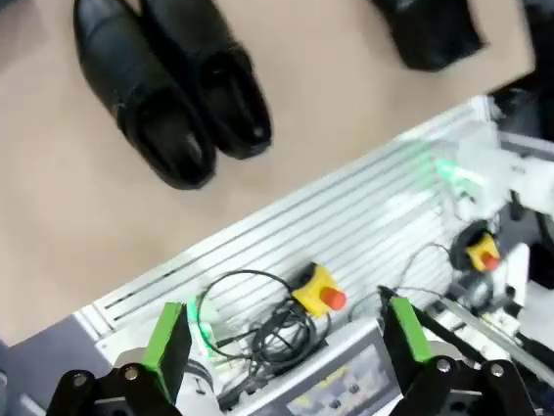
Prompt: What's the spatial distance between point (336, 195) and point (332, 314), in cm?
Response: 27.8 cm

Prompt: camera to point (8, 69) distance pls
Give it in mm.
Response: 308 mm

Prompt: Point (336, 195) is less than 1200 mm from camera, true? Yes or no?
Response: Yes

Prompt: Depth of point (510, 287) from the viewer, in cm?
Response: 89.1 cm

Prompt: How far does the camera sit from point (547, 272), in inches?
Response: 85.9 in

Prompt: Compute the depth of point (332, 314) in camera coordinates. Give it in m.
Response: 0.770 m

